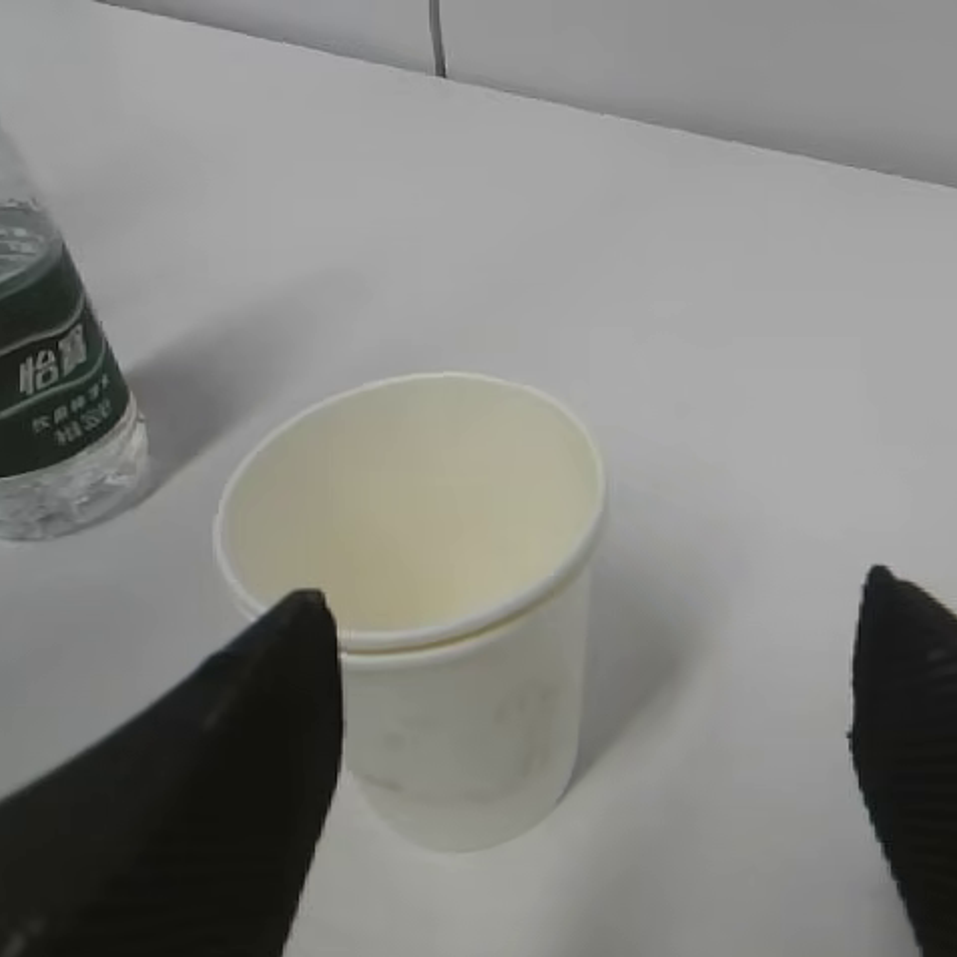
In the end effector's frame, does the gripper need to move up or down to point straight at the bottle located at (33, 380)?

Move the gripper down.

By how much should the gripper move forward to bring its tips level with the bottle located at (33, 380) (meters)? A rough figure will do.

0.16 meters along the approach axis.

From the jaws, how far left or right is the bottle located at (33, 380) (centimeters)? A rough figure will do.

About 15 centimeters left, I think.

